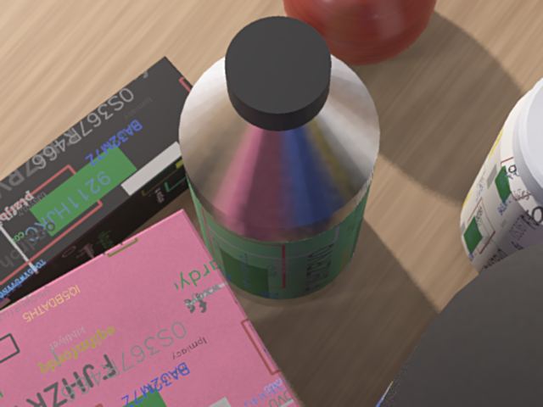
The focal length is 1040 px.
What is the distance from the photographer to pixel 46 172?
1.370 ft

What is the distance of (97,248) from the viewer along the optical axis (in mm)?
431

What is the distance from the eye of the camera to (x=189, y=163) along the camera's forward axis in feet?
1.086

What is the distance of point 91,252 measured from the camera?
0.429 meters

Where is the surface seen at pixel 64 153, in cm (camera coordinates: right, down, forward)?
(-8.4, -2.0, 42.0)

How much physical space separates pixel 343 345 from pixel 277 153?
147 mm

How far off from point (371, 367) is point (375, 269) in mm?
42

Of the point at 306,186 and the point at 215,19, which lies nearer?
the point at 306,186

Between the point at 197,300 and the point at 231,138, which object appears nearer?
the point at 197,300

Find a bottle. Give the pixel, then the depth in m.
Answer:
(280, 162), 0.309 m

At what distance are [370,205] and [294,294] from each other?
60mm

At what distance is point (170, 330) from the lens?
26.6 cm

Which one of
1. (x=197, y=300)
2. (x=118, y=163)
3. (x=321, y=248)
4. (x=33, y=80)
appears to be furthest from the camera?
(x=33, y=80)

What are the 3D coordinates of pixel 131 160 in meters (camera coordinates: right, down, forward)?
(-0.057, -0.017, 0.419)

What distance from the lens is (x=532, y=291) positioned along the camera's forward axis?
0.595 feet

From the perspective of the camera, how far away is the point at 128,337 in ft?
0.872

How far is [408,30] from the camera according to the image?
16.96 inches

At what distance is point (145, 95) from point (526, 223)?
165mm
